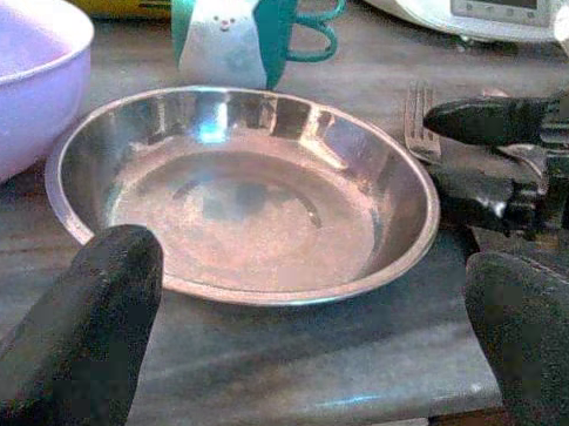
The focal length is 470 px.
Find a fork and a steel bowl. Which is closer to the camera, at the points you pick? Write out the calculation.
Fork: at (422, 142), depth ≈ 30.8 cm
Steel bowl: at (276, 200), depth ≈ 23.3 cm
Depths: 23.3 < 30.8
Closer to the camera: steel bowl
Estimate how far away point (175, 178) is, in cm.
22.7
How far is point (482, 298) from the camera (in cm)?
9.5
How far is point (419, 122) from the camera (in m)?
0.336
